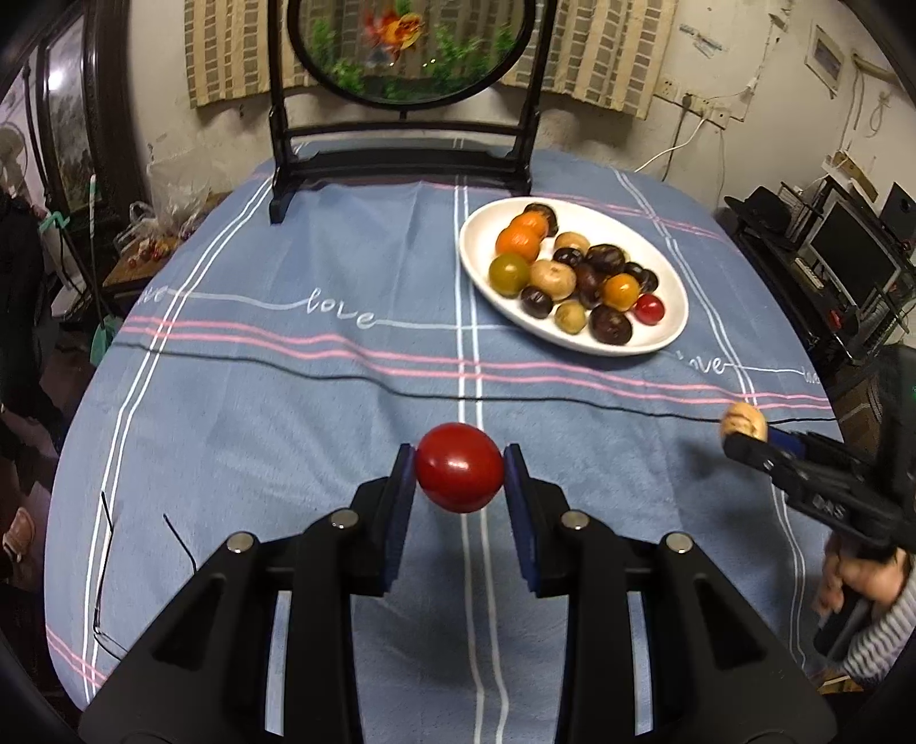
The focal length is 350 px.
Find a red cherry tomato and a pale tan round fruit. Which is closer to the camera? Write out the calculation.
Red cherry tomato: pixel (459, 463), depth ≈ 11.0 cm
Pale tan round fruit: pixel (551, 277), depth ≈ 31.0 cm
Comparison: 11.0 < 31.0
Closer to the camera: red cherry tomato
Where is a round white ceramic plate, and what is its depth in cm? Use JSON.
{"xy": [481, 228], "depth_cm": 37.0}
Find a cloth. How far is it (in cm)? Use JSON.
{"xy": [326, 337], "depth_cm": 27.7}
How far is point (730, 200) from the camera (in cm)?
92.5
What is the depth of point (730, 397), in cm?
28.2
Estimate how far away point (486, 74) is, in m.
0.34
